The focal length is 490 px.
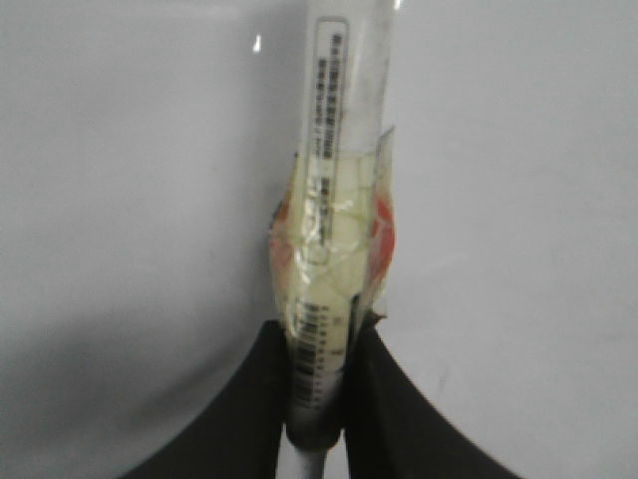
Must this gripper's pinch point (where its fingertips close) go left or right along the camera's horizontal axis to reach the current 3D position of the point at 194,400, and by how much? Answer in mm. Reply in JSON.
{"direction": "left", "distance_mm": 38}

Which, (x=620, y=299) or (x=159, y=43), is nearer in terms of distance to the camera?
(x=159, y=43)

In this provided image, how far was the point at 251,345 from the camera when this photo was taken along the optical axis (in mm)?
151

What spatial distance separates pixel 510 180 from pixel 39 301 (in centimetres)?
13.9

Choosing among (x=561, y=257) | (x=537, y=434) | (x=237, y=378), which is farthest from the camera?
(x=537, y=434)

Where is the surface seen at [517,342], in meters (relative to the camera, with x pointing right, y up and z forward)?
(0.071, -0.044, 0.176)

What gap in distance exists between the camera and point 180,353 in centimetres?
14.7

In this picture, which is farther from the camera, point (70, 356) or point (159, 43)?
point (70, 356)

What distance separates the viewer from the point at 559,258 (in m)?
0.167

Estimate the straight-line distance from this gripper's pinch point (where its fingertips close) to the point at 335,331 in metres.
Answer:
0.022

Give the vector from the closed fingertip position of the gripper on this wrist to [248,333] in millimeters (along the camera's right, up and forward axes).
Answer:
(-21, -2, 33)

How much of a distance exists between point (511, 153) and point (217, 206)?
0.289 ft

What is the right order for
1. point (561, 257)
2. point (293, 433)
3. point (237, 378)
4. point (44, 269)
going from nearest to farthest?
1. point (237, 378)
2. point (293, 433)
3. point (44, 269)
4. point (561, 257)

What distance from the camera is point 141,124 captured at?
4.76 inches

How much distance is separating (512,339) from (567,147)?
0.069 metres

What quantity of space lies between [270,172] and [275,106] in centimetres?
1.7

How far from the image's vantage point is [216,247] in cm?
13.7

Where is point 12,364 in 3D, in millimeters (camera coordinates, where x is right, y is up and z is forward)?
(-84, -40, 136)

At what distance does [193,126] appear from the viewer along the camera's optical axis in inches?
4.87

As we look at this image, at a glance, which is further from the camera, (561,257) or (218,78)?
(561,257)

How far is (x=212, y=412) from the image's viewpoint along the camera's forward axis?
3.01 inches

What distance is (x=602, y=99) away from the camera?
149 millimetres

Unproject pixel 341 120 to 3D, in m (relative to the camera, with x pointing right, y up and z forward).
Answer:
(0.004, 0.017, 0.085)

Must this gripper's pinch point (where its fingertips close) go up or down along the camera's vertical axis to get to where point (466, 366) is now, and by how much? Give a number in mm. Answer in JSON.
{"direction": "down", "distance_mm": 19}

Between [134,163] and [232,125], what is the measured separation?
26 millimetres

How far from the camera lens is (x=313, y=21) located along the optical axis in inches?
3.21
